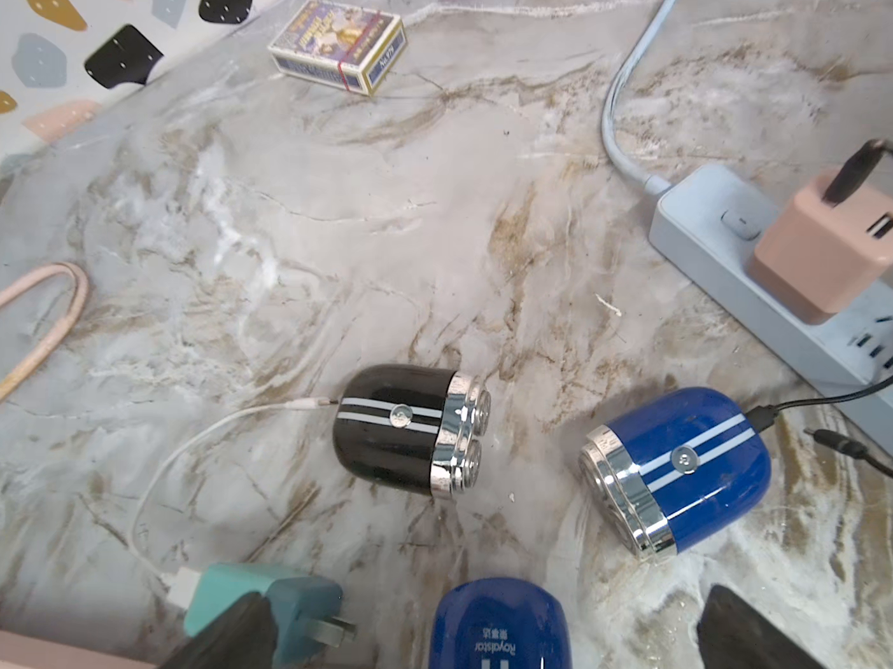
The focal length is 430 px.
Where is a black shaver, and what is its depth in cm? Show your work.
Location: (411, 420)
Edge pixels: (338, 407), (479, 442)
Apparent size = sqrt((479 - 338)**2 + (442 - 407)**2) = 145 px
Physical size ~ 6.6 cm
Depth = focal length * physical size / apparent size = 430 * 6.6 / 145 = 19.6 cm
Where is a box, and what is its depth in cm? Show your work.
Location: (338, 46)
Edge pixels: (286, 28), (394, 60)
Apparent size = sqrt((394 - 286)**2 + (60 - 28)**2) = 113 px
Physical size ~ 8.8 cm
Depth = focal length * physical size / apparent size = 430 * 8.8 / 113 = 33.5 cm
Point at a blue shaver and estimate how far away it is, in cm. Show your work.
Location: (674, 462)
Edge pixels: (606, 509), (750, 425)
Apparent size = sqrt((750 - 606)**2 + (509 - 425)**2) = 167 px
Physical size ~ 6.8 cm
Depth = focal length * physical size / apparent size = 430 * 6.8 / 167 = 17.5 cm
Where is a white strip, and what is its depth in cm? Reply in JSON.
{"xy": [725, 425], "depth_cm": 17.6}
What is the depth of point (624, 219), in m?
0.253
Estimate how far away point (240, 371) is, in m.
0.245
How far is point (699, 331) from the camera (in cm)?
22.3
